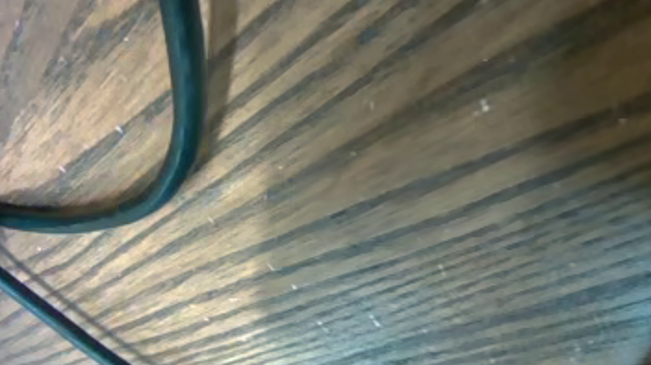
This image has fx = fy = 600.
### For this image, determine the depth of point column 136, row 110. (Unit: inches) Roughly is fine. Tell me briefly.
Roughly 4 in from the viewpoint.

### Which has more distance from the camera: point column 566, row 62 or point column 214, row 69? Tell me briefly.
I'd go with point column 214, row 69.

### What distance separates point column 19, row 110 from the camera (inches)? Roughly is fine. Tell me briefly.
About 5 in from the camera.

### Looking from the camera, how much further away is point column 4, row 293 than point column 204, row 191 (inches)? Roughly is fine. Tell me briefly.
3 in.

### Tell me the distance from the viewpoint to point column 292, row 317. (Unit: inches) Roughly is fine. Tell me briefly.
Its depth is about 5 in.

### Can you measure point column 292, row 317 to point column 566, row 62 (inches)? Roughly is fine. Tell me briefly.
Estimated: 3 in.

